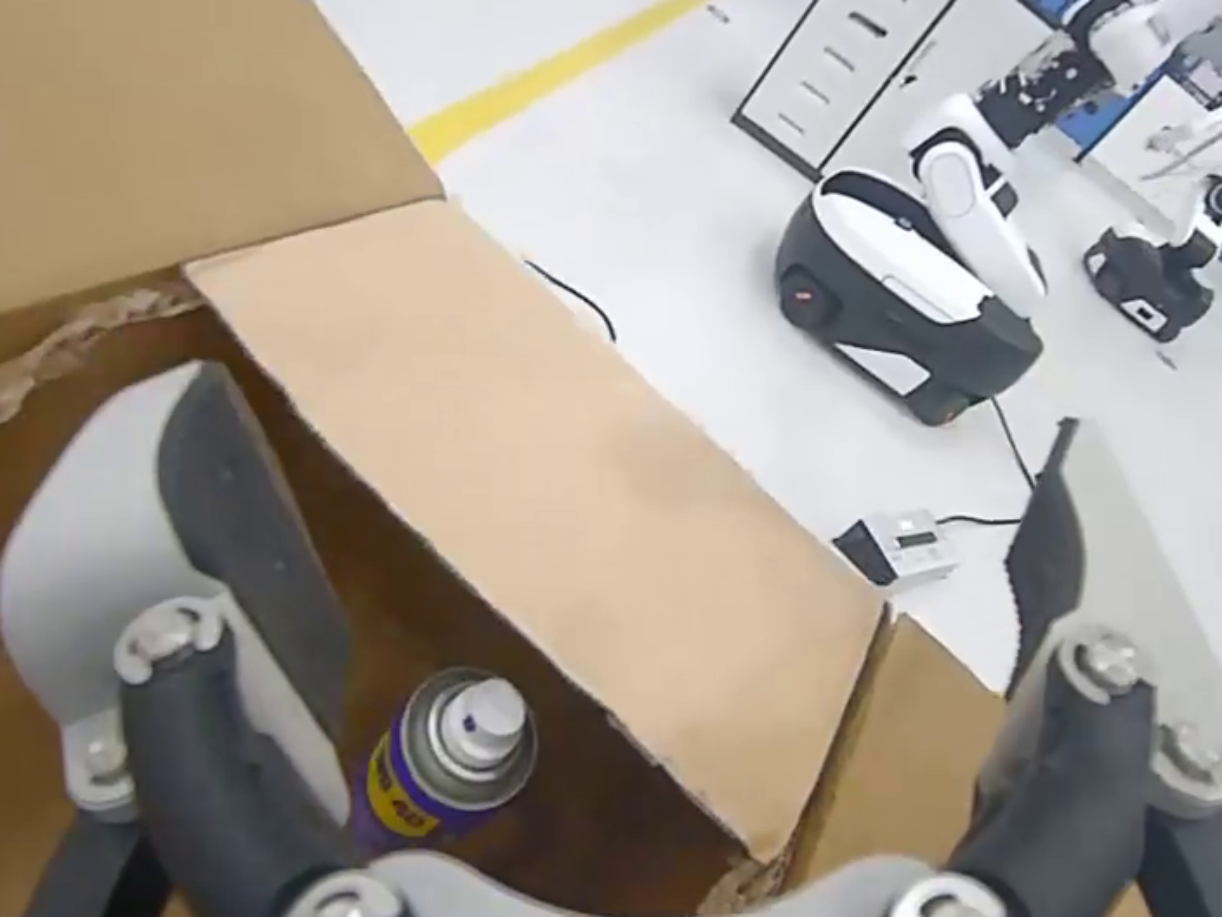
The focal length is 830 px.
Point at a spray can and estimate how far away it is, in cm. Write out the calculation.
Pixel: (450, 763)
Edges: (389, 727), (503, 804)
Apparent size = √((503 - 389)² + (804 - 727)²) = 138 px
Physical size ≈ 4.0 cm
Distance = focal length · physical size / apparent size = 830 · 4.0 / 138 = 24.1 cm
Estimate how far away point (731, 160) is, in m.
2.709
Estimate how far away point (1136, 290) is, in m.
4.228
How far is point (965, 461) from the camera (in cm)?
219.2
